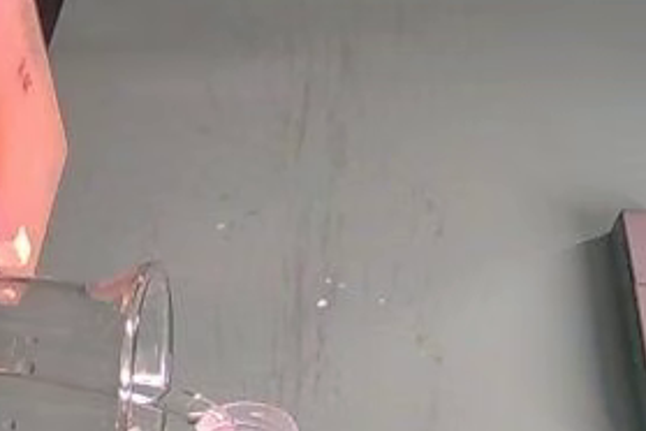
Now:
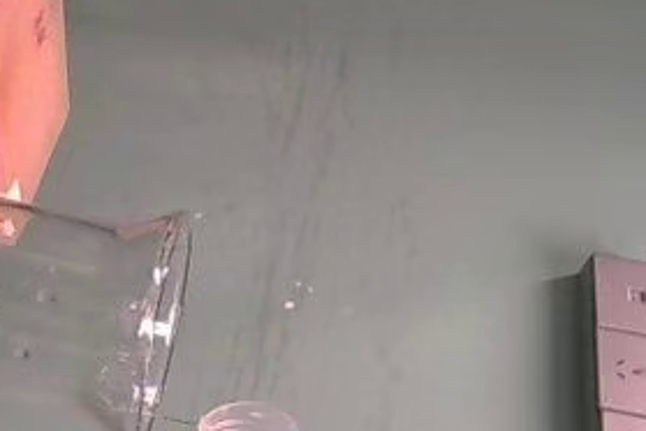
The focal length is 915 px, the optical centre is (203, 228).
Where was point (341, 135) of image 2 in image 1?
[352, 126]
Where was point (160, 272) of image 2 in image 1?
[132, 323]
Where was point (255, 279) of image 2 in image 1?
[285, 282]
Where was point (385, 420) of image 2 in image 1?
[433, 406]
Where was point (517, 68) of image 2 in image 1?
[520, 34]
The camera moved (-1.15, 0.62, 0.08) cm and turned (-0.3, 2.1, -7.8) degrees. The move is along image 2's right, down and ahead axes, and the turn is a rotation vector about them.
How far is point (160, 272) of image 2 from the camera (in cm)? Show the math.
Match in image 1: (132, 323)
Lens distortion: small
With the camera's turn undone = (132, 323) rotated by (0.3, -2.1, 7.8) degrees = (86, 306)
Disparity in x = 86 - 160 = -74 px
Pixels from centre = 86 - 203 = -117 px
Depth = (focal length * move right - pixels from centre * move ahead) / disparity = (915 * (-1.15) - (-117) * 0.08) / (-74) = (-1052.25 - (-9.36)) / (-74) = -1042.89 / (-74) = 14.1 cm
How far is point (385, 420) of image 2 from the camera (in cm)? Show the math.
Match in image 1: (433, 406)
Lens distortion: small
With the camera's turn undone = (433, 406) rotated by (0.3, -2.1, 7.8) degrees = (372, 427)
Disparity in x = 372 - 385 = -13 px
Pixels from centre = 372 - 203 = 169 px
Depth = (focal length * move right - pixels from centre * move ahead) / disparity = (915 * (-1.15) - 169 * 0.08) / (-13) = (-1052.25 - 13.52) / (-13) = -1065.77 / (-13) = 82.0 cm
